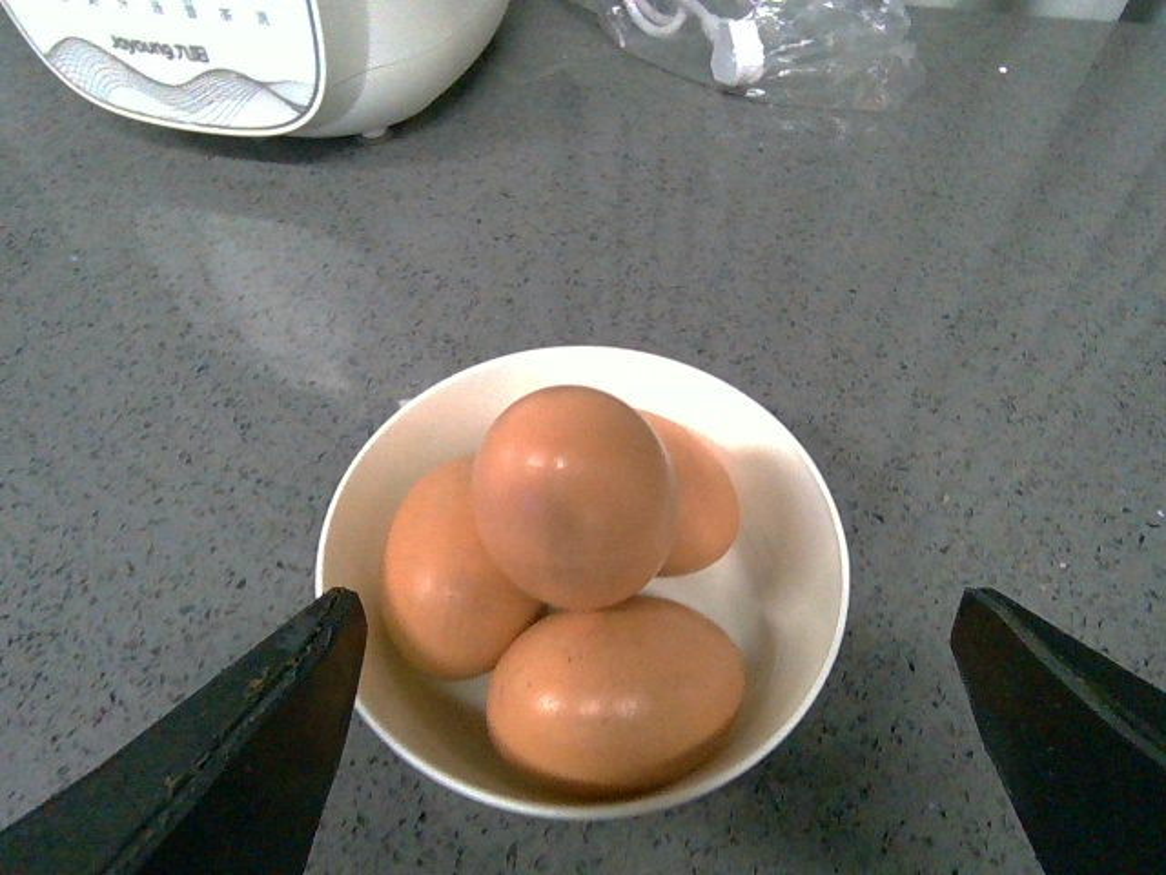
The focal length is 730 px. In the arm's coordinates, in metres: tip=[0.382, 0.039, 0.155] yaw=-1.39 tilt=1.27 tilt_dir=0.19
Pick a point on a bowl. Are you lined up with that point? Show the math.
Bowl: pixel (775, 593)
Spot straight below the gripper: (629, 748)
Offset right in the image ≈ 0.039 m
Offset up in the image ≈ 0.045 m
Image right, in the arm's axes = (cos(yaw), sin(yaw)) = (cos(-1.39), sin(-1.39)) = (0.180, -0.984)
Image up, in the arm's axes = (-sin(yaw), cos(yaw)) = (0.984, 0.180)
Move = offset right × image right + offset up × image up = 0.039 × (0.180, -0.984) + 0.045 × (0.984, 0.180) = (0.051, -0.030) m
Goal = tip + move = (0.382, 0.039) + (0.051, -0.030) = (0.433, 0.009) m
Length of the move = √(0.051² + (-0.030)²) = 0.059 m
Lined up (within 0.02 m)? 0.059 ≥ 0.02, so no
